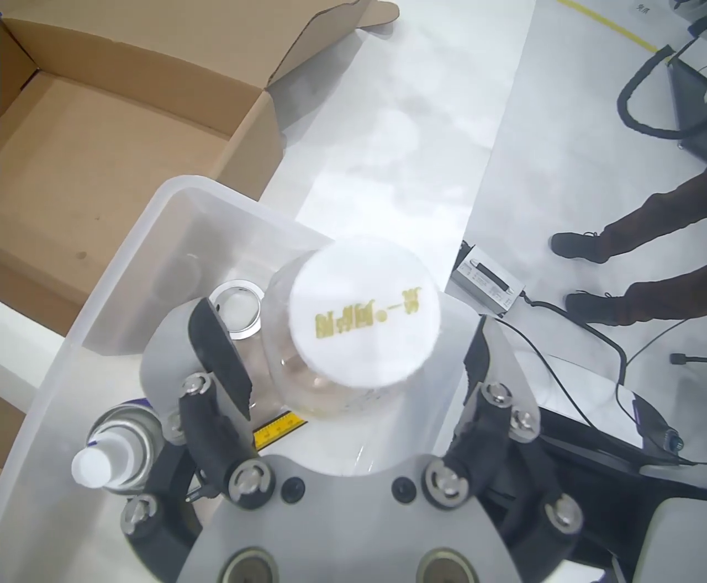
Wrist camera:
Input: Distance to the spot at pixel (569, 185) exceeds distance to the spot at pixel (61, 233) by how much in inches? Use a full sentence.
Output: The range offset of the spot at pixel (569, 185) beyond the spot at pixel (61, 233) is 34.3 inches.
Input: Distance to the spot at pixel (505, 231) exceeds distance to the spot at pixel (262, 19) by how much in inches? Use a full sentence.
Output: The range offset of the spot at pixel (505, 231) beyond the spot at pixel (262, 19) is 32.0 inches.
Input: Distance to the spot at pixel (497, 255) exceeds distance to the spot at pixel (487, 356) by how much in inches? Use a full sentence.
Output: The range offset of the spot at pixel (497, 255) beyond the spot at pixel (487, 356) is 36.0 inches.
Input: What is the direct line distance between the spot at pixel (205, 152) and the spot at pixel (262, 19) in inches? Use a full sentence.
Output: Between the spot at pixel (205, 152) and the spot at pixel (262, 19), the distance is 5.2 inches.
